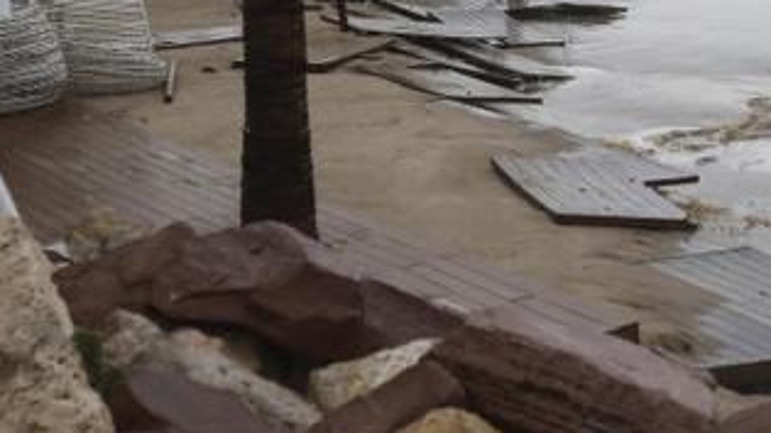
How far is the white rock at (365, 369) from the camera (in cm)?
525.8
